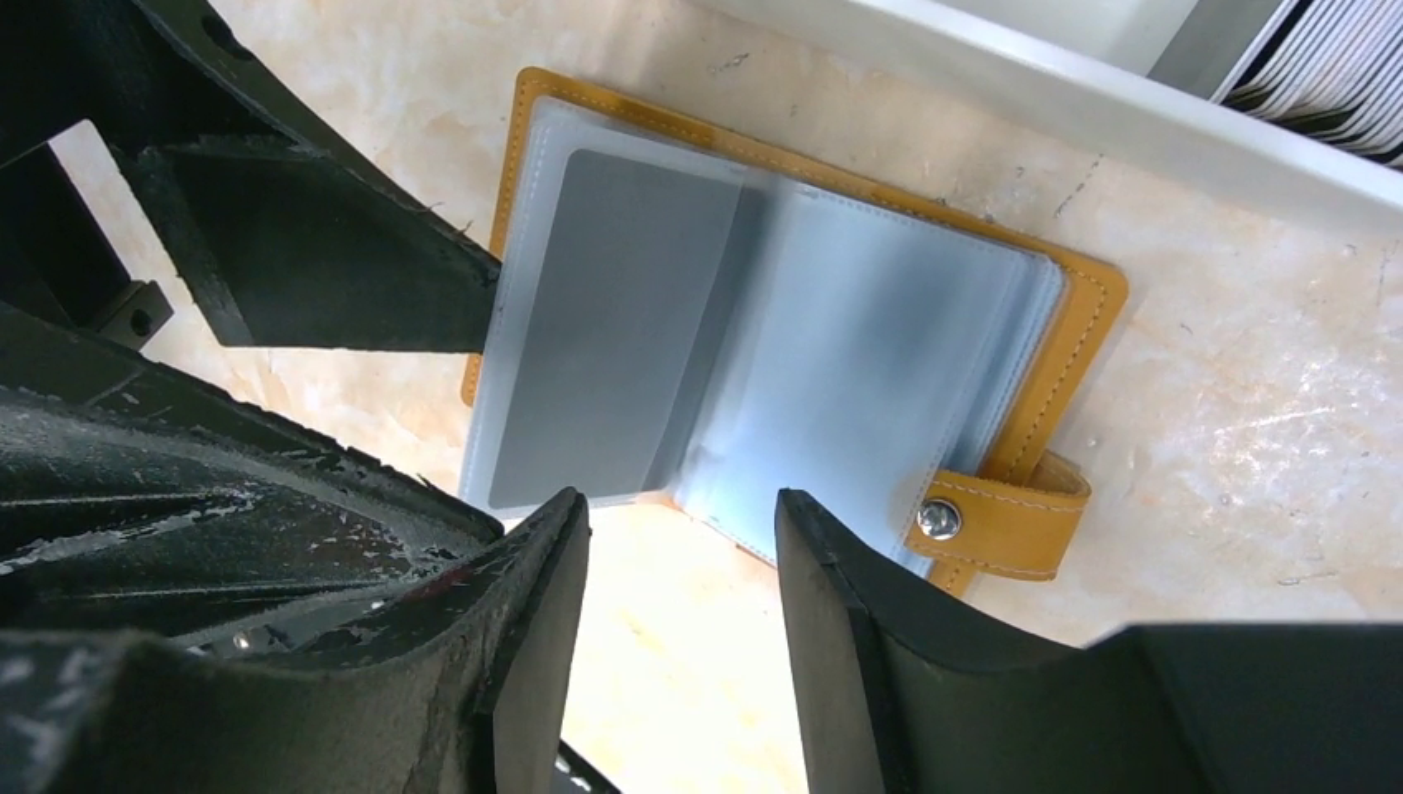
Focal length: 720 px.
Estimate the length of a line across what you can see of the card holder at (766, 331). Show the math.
Physical size ≈ 12.1 cm
Edges: (498, 288), (1069, 392)
Size in the image = √((1069 − 498)² + (392 − 288)²) = 580 px
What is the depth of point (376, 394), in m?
0.268
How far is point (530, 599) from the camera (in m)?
0.098
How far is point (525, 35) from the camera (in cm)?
20.3
